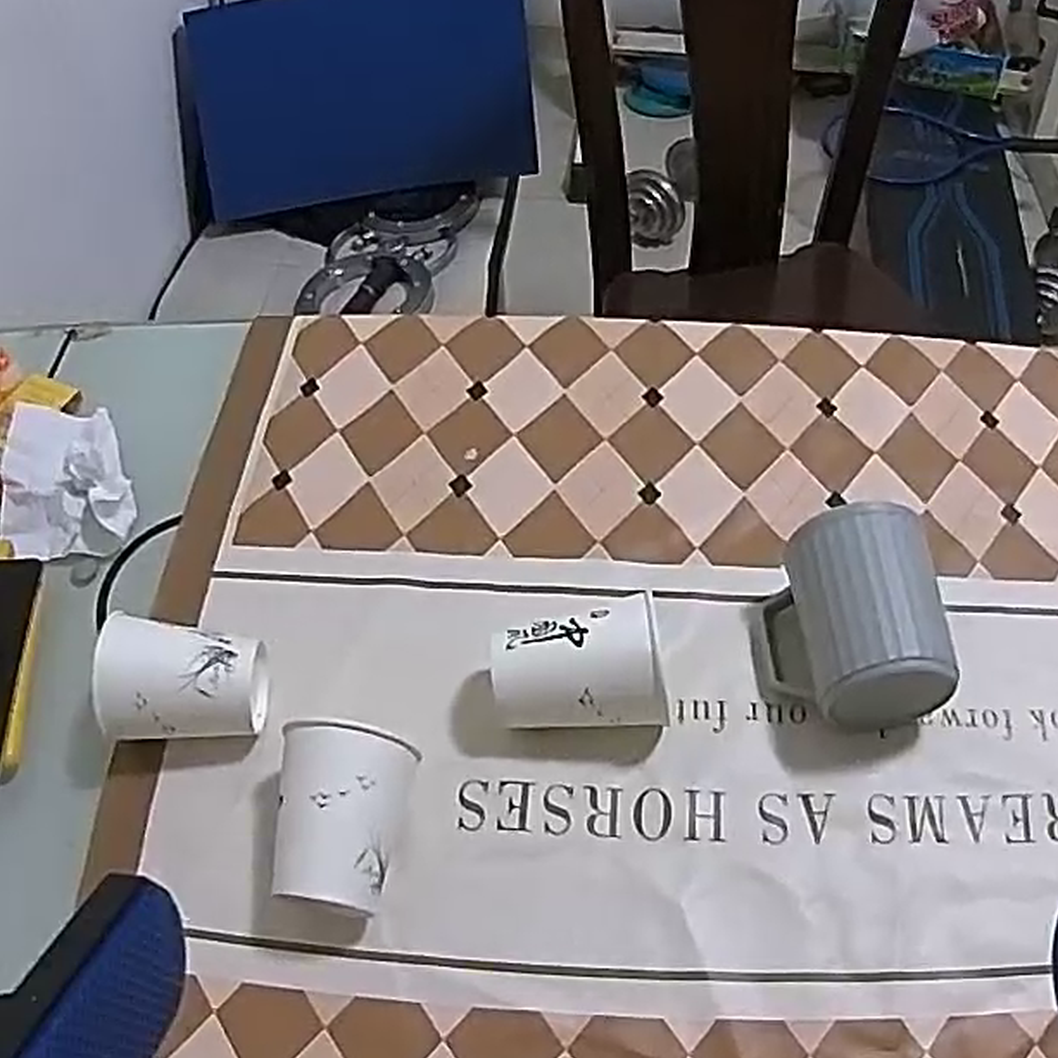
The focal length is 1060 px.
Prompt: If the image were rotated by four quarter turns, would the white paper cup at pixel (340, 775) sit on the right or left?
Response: Left

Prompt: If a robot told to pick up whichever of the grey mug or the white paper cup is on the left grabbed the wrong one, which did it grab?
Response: The grey mug

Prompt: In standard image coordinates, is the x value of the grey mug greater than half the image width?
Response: Yes

